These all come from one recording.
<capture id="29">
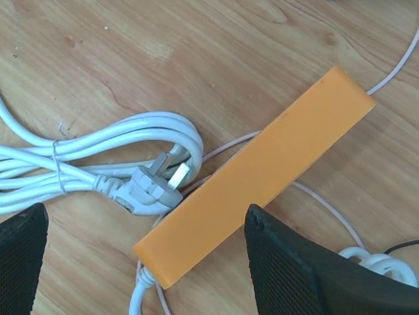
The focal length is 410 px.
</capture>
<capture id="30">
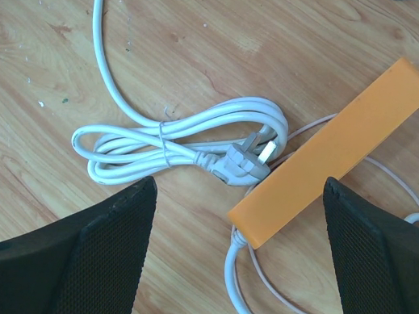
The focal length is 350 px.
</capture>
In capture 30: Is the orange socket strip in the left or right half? right
